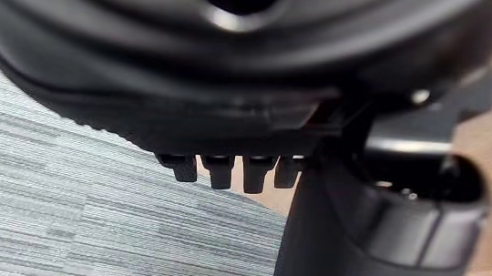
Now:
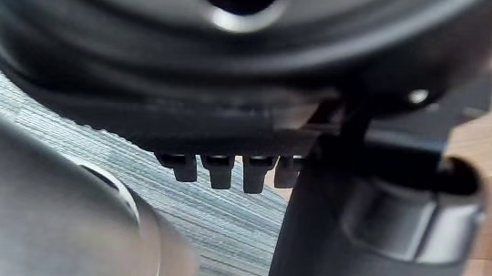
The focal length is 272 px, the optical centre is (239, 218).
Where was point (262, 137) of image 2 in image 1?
on the gripper
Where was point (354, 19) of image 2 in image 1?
on the gripper
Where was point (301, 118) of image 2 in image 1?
on the gripper
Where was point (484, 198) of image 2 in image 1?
on the gripper
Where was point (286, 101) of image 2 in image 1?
on the gripper
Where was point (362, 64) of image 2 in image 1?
on the gripper
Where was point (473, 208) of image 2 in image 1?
on the gripper
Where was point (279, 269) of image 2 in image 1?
on the gripper
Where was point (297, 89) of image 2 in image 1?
on the gripper
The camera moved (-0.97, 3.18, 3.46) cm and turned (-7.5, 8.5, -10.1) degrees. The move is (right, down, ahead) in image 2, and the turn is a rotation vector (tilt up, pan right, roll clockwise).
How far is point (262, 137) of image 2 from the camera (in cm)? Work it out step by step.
Match in image 1: it moves with the camera, so can't triangulate
Depth by eye: about 6.2 cm
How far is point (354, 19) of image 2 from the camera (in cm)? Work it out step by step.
Match in image 1: it moves with the camera, so can't triangulate
Depth by eye: about 3.5 cm
